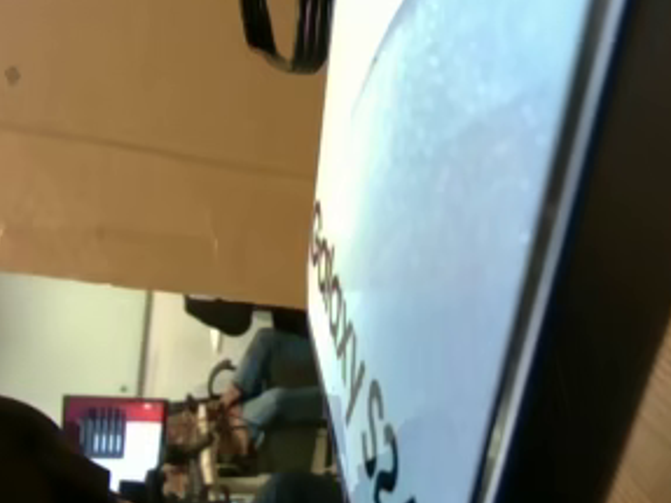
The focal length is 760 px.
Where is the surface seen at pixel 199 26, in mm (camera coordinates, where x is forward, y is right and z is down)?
(971, -163, -274)

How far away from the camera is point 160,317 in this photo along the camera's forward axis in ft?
13.724

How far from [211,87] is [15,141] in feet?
0.814

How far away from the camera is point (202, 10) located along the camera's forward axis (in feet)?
3.182

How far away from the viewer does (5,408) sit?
0.893 feet

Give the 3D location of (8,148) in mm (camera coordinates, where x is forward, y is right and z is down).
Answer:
(976, -398, -124)

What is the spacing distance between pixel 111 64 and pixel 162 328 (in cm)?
333.1

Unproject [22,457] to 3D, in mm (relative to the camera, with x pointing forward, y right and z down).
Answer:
(259, -105, 69)

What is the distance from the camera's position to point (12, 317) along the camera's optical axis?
13.460 ft

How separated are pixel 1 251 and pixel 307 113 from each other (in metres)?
0.419

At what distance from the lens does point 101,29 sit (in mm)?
970

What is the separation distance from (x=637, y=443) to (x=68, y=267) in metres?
0.751

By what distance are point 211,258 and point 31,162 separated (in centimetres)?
24.6

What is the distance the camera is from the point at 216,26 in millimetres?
972

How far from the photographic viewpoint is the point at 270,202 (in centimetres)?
99.2

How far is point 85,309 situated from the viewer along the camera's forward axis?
13.581 ft

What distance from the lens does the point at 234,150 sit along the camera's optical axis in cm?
98.6
